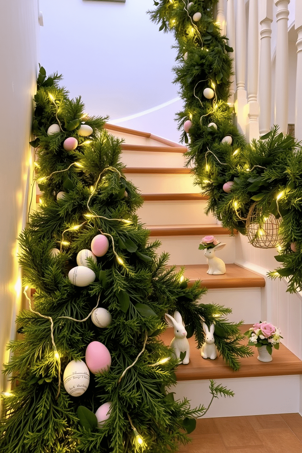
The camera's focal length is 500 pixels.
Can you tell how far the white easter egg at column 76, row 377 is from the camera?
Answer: It's roughly 1583 mm from the lens.
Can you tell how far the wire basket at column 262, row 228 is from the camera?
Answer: It's roughly 2085 mm from the lens.
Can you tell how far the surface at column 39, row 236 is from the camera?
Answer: It's roughly 1950 mm from the lens.
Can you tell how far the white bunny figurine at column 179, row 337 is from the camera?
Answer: It's roughly 1969 mm from the lens.
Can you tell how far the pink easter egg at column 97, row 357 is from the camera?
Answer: It's roughly 1635 mm from the lens.
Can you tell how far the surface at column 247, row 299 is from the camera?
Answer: It's roughly 2426 mm from the lens.
